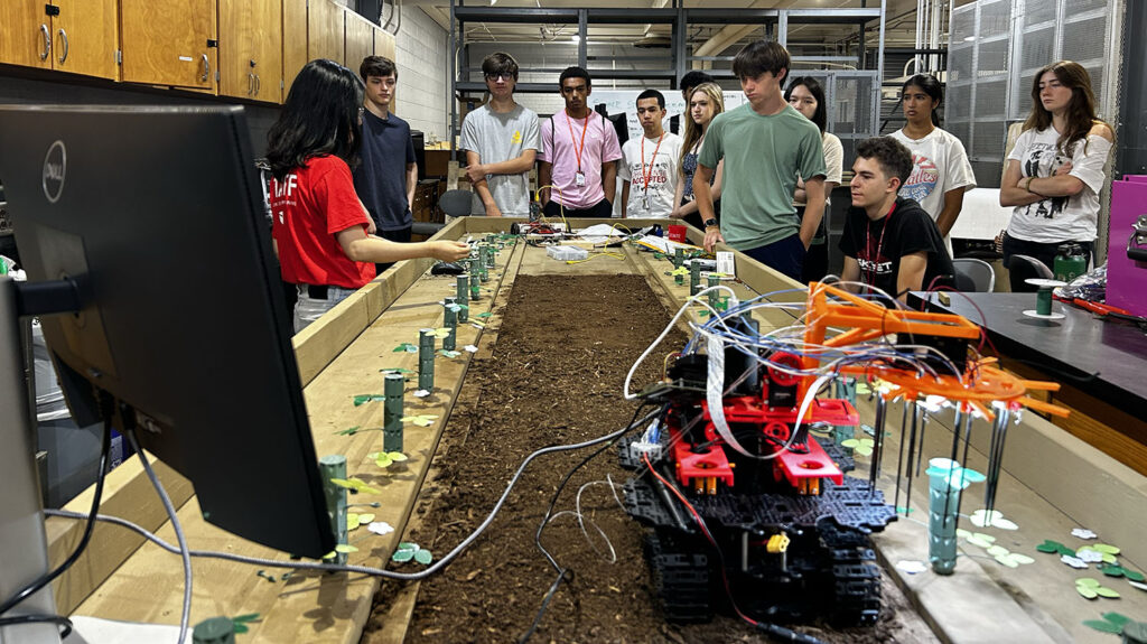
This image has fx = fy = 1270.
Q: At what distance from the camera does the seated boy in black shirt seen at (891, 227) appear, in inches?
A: I'd estimate 185.8 in.
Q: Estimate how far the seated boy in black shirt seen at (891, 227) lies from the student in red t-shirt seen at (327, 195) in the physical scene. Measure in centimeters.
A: approx 207.8 cm
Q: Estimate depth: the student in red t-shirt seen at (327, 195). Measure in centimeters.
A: Maybe 405.9 cm.
